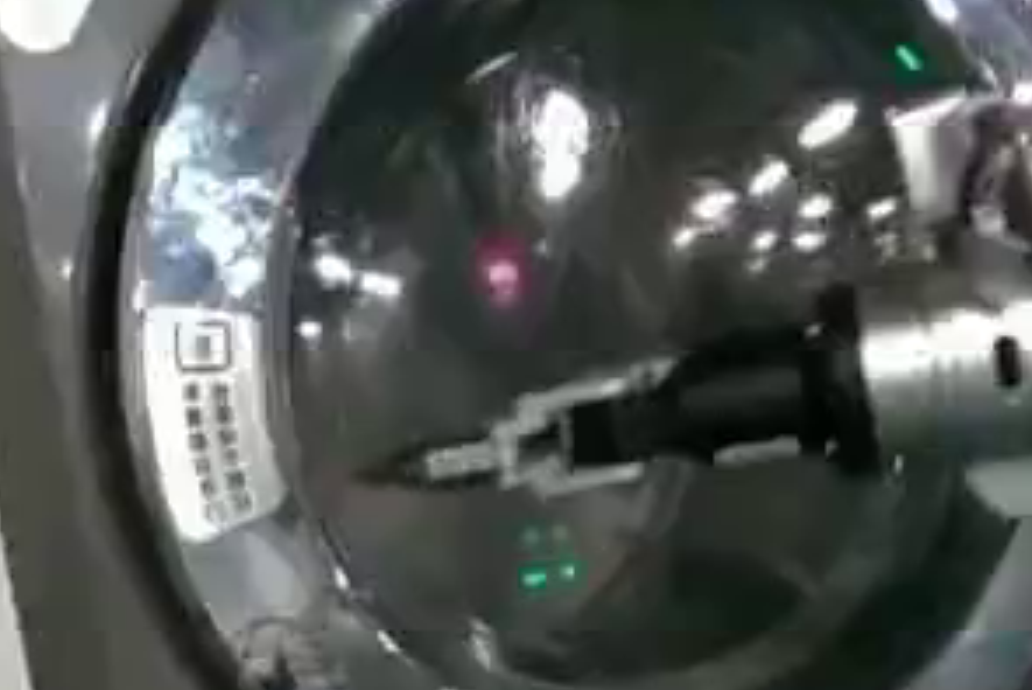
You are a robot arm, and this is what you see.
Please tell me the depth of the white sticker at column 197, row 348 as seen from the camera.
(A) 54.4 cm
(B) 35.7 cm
A
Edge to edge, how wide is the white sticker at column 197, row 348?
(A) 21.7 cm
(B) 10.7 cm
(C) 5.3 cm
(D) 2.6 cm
C
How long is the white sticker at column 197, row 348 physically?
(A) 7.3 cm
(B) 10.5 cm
B
